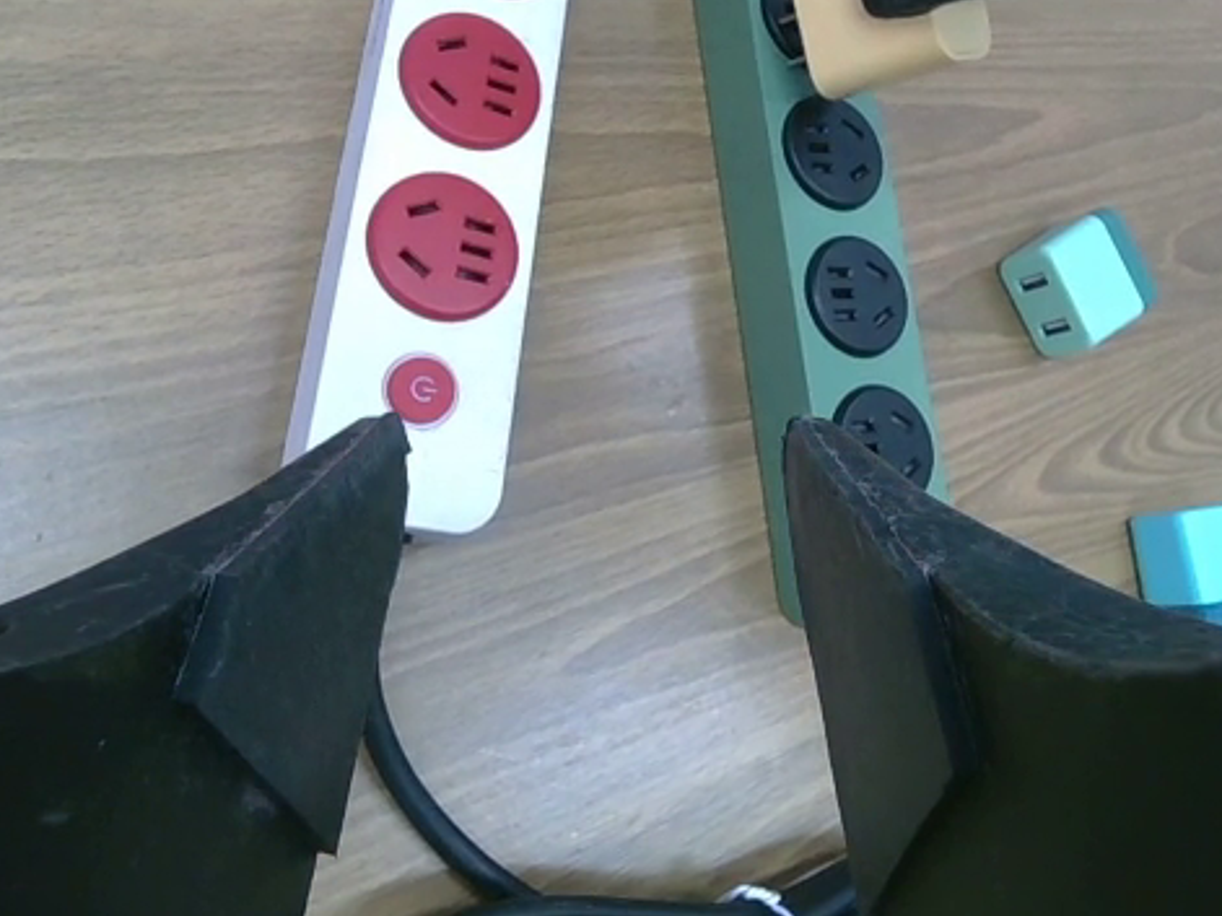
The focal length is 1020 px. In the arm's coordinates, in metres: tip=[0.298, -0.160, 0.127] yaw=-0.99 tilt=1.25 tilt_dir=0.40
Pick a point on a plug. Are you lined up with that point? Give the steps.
Plug: pixel (1080, 281)
Where the gripper would land, going straight down: (429, 509)
Error right in the image ≈ 0.227 m
Error up in the image ≈ 0.090 m
Image right, in the arm's axes = (cos(yaw), sin(yaw)) = (cos(-0.99), sin(-0.99)) = (0.549, -0.836)
Image up, in the arm's axes = (-sin(yaw), cos(yaw)) = (0.836, 0.549)
Move = error right × image right + error up × image up = 0.227 × (0.549, -0.836) + 0.090 × (0.836, 0.549) = (0.200, -0.140) m
New position = tip + move = (0.298, -0.160) + (0.200, -0.140) = (0.498, -0.300) m
Length of the move = √(0.200² + (-0.140)²) = 0.244 m
Lined up (within 0.02 m)? 0.244 ≥ 0.02, so no
